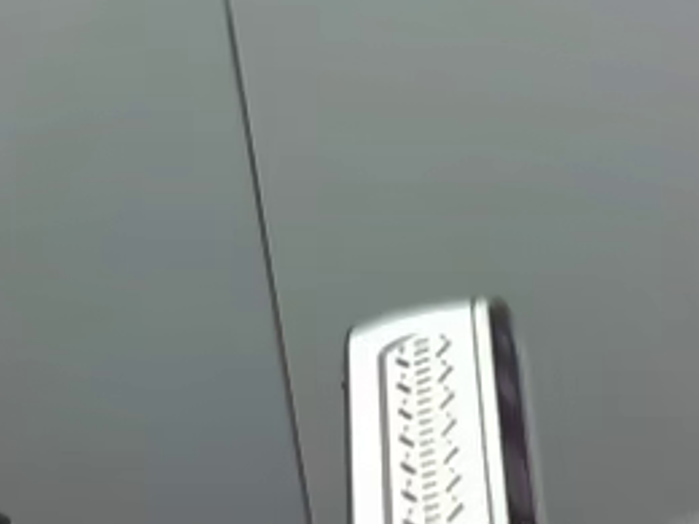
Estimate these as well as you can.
the surface at (106, 364) depth value: 838 mm
depth at the surface at (501, 22): 855 mm
the surface at (305, 149) observed depth: 847 mm
d(the surface at (251, 417), the surface at (106, 364)): 80 mm
the surface at (501, 22) distance from the surface at (504, 143): 64 mm
the surface at (504, 143) camera range: 856 mm
the surface at (598, 186) range from camera: 862 mm
real distance the surface at (598, 186) to the surface at (119, 154): 252 mm
